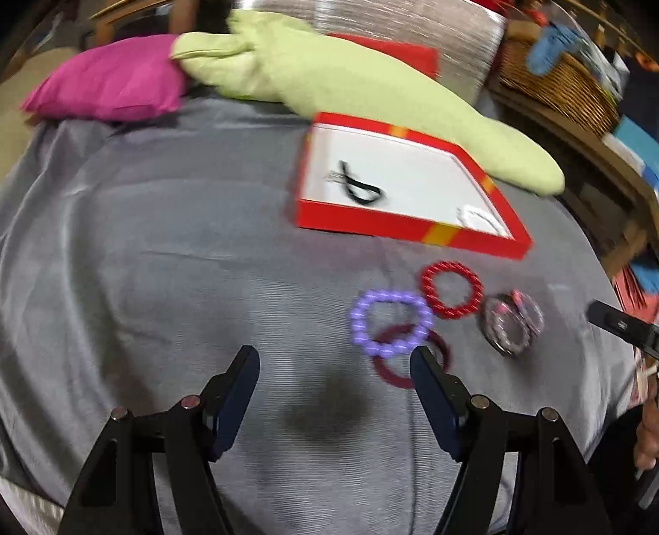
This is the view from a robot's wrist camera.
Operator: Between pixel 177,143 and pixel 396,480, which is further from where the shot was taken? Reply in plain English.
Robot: Of the two, pixel 396,480 and pixel 177,143, the farther is pixel 177,143.
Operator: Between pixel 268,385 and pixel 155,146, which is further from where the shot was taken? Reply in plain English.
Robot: Of the two, pixel 155,146 and pixel 268,385, the farther is pixel 155,146.
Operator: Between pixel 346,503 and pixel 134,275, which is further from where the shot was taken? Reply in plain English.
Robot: Of the two, pixel 134,275 and pixel 346,503, the farther is pixel 134,275.
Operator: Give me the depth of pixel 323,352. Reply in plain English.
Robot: The camera is separated from pixel 323,352 by 15.6 cm.
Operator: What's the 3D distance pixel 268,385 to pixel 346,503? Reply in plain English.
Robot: From pixel 268,385 to pixel 346,503 it is 8.5 cm.
